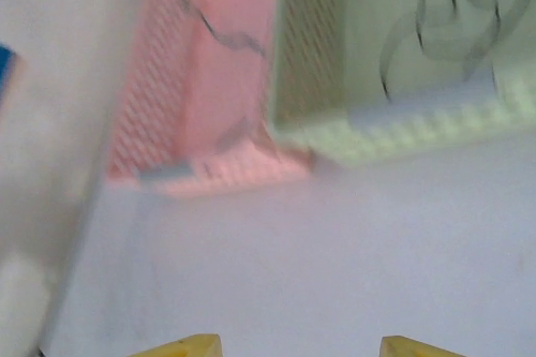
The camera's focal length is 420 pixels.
Q1. Could the gripper sweep through the whole right half of the photo and hit the part of the green basket at (517,38)?
A1. Yes

Q2. To tow the green basket at (517,38) closer to the centre of the photo, which side of it should the rope be tied to, left or right?
A2. Left

